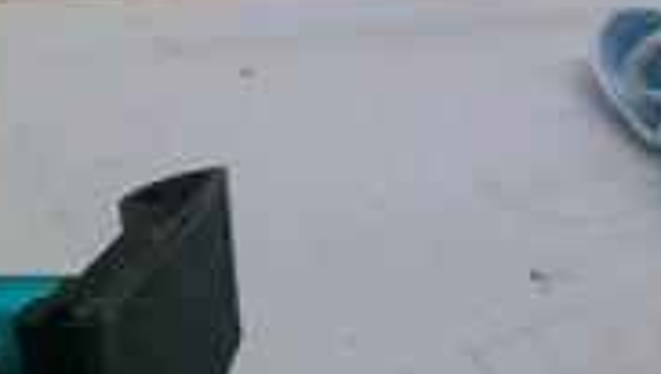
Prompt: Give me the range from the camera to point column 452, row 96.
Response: 336 mm.

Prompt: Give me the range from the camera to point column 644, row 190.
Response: 286 mm.

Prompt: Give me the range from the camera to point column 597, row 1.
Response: 495 mm.

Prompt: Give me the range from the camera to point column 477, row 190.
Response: 271 mm.

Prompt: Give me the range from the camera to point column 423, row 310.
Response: 214 mm.

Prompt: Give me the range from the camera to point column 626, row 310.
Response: 223 mm.

